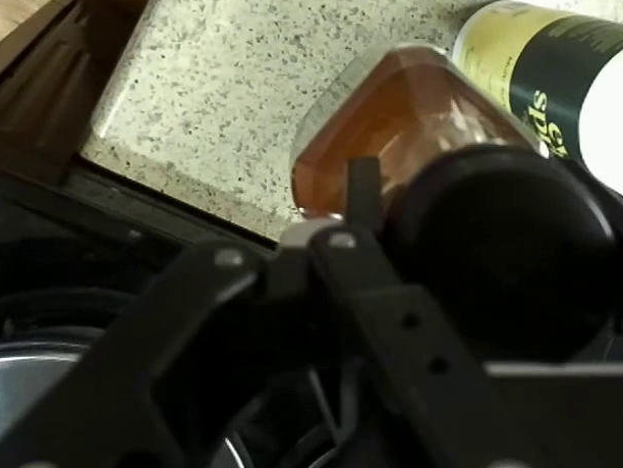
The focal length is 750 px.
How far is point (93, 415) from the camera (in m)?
0.087
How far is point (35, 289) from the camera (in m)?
0.470
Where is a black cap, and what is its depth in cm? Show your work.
Pixel: (497, 245)
Endpoints: (430, 165), (594, 330)
Span in the image = √((594 − 430)² + (330 − 165)²) = 233 px
True span ≈ 4.3 cm
Depth = focal length × true span ÷ span in the image = 750 × 4.3 ÷ 233 = 13.8 cm
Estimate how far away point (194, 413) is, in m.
0.099
